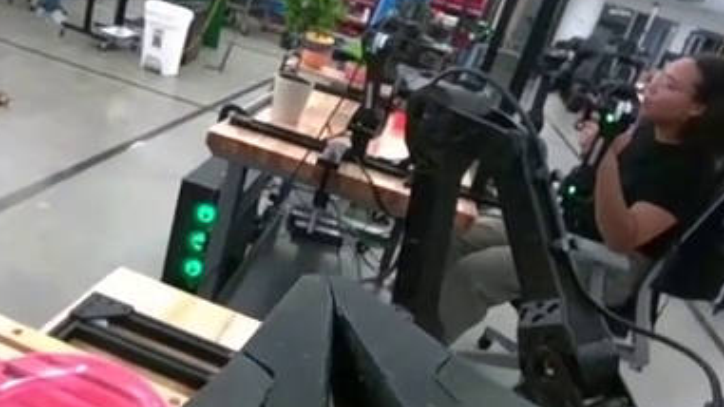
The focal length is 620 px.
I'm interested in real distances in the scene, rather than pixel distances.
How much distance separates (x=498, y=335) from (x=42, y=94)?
11.287 feet

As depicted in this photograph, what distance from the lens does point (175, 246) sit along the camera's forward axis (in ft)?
7.546

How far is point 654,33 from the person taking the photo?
5.160 m

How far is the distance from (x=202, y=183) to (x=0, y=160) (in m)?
1.501

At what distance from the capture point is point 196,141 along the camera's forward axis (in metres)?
4.088

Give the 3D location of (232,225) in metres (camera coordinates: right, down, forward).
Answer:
(-0.465, 0.078, 2.161)

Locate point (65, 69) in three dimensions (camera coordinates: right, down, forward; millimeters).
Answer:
(-2438, -1106, 4763)

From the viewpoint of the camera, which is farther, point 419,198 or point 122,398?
point 419,198

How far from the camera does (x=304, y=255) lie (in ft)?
9.072

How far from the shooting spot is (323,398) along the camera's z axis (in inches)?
2.59

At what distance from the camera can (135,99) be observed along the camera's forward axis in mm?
4545

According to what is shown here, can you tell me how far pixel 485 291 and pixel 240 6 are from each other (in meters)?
4.429

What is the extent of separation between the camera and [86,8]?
18.083 feet

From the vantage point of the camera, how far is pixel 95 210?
2809 millimetres

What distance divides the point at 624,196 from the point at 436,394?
1.931 meters

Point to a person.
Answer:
(664, 162)

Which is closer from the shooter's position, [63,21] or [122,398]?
[122,398]

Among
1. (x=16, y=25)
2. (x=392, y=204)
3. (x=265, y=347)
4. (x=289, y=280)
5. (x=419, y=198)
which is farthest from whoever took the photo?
(x=16, y=25)
